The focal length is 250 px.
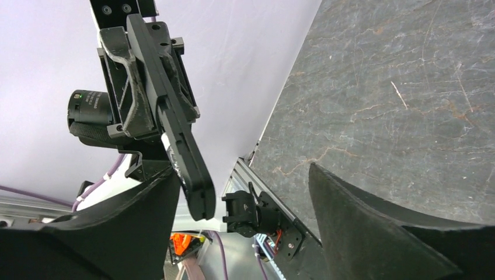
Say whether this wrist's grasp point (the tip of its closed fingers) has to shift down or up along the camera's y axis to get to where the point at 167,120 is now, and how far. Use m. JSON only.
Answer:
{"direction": "up", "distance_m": 0.027}

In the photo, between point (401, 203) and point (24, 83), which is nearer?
point (401, 203)

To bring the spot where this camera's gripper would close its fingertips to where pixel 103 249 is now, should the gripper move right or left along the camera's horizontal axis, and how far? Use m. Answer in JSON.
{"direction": "left", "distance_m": 0.038}

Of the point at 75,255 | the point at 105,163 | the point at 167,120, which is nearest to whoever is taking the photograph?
the point at 75,255

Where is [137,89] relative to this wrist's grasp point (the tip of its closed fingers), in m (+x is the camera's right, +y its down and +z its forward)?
(-0.065, -0.049, 0.003)

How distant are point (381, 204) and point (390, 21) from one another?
21.75 inches

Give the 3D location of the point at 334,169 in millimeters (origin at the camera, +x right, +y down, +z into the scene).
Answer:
(182, 59, 521)

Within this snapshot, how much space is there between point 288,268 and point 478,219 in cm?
34.9

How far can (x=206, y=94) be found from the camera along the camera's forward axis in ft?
2.534

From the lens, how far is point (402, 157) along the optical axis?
40.8cm

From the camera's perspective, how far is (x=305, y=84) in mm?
684

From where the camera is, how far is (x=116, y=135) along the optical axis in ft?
0.712

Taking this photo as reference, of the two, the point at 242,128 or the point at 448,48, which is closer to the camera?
the point at 448,48

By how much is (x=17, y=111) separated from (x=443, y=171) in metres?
0.882

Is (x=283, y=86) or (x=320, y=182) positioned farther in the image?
(x=283, y=86)

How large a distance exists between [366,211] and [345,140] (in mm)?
467

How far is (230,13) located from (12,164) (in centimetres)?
70.4

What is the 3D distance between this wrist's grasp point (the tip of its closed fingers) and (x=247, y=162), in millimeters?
709

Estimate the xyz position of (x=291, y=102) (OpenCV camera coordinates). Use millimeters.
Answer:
(129, -110, 718)

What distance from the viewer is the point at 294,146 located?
65.1 centimetres

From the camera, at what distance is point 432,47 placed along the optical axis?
0.418 meters

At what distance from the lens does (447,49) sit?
398mm

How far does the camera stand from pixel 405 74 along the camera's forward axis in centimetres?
44.5

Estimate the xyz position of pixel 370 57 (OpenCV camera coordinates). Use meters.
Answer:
(0.259, -0.173, 0.523)

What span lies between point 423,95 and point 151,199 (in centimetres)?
45.8

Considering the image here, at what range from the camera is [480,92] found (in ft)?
1.126

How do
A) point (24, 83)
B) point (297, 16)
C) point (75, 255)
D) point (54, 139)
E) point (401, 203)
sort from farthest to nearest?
point (297, 16) > point (54, 139) > point (24, 83) > point (401, 203) > point (75, 255)
